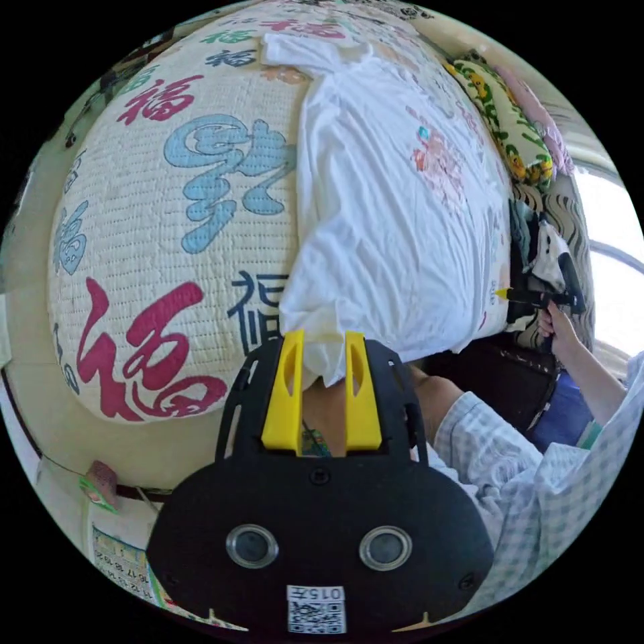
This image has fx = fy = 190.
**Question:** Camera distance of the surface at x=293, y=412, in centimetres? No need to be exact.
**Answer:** Approximately 7 cm.

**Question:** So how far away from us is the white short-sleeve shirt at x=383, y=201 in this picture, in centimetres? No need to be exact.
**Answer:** 21 cm from the camera.

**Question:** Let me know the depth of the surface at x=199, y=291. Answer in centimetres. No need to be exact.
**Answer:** 14 cm from the camera.

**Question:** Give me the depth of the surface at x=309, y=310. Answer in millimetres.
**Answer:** The depth is 191 mm.

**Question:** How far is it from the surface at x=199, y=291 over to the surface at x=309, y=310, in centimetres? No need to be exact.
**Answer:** Best guess: 11 cm.

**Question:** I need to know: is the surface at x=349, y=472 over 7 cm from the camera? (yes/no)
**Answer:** no

